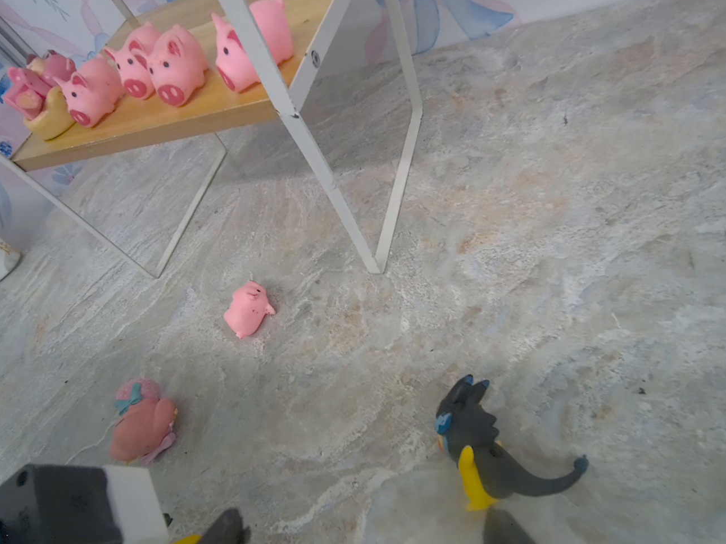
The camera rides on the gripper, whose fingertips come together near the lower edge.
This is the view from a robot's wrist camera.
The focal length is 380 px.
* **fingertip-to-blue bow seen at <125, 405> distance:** 0.31 m.
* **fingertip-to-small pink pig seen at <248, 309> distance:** 0.27 m.
